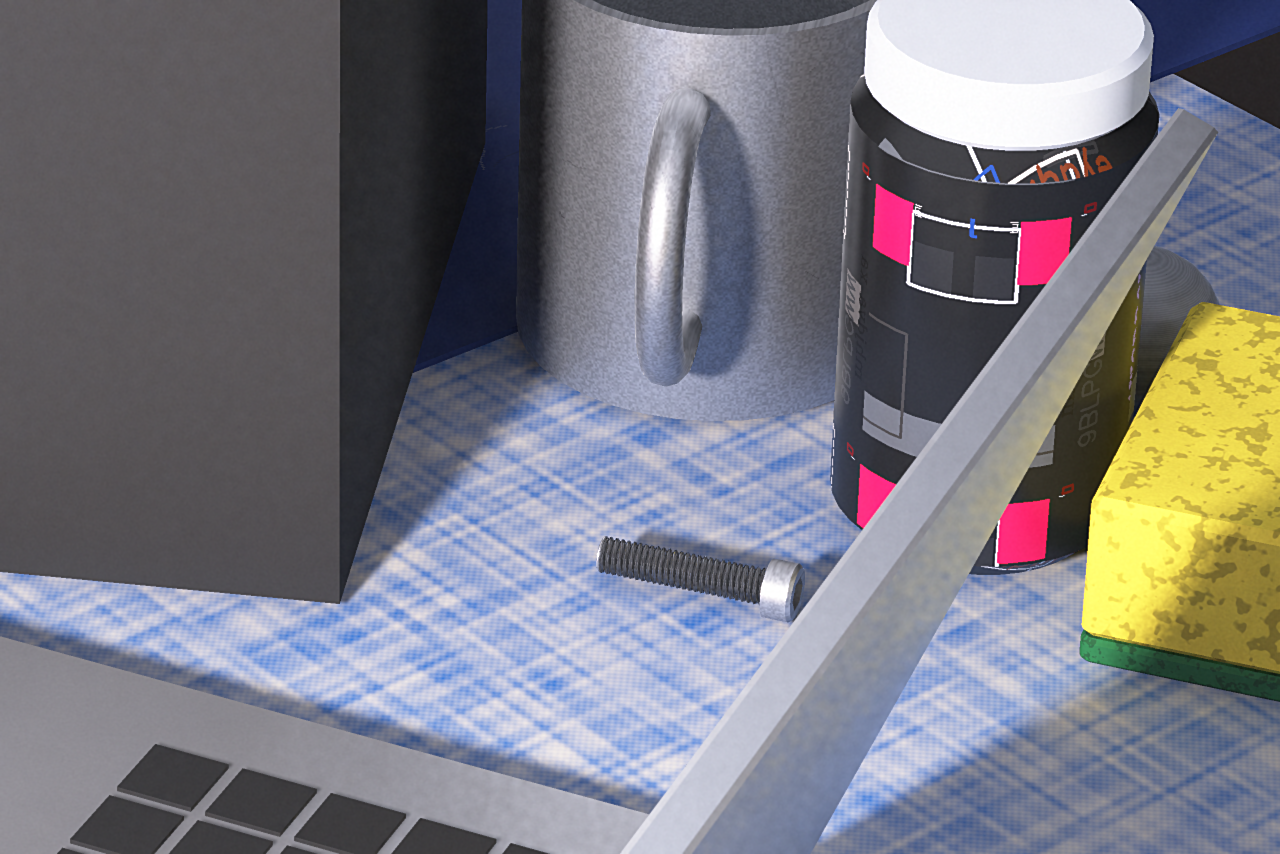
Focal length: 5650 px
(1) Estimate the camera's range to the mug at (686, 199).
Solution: about 116.8 cm
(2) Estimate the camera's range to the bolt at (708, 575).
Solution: about 116.5 cm
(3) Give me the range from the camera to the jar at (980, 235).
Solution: about 113.3 cm
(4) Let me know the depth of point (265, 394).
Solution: about 113.9 cm
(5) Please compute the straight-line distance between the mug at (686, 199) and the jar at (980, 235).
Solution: about 6.8 cm
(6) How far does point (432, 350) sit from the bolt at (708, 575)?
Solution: about 11.5 cm
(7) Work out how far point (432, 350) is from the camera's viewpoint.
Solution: about 125.1 cm
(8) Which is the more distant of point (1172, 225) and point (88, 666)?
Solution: point (1172, 225)
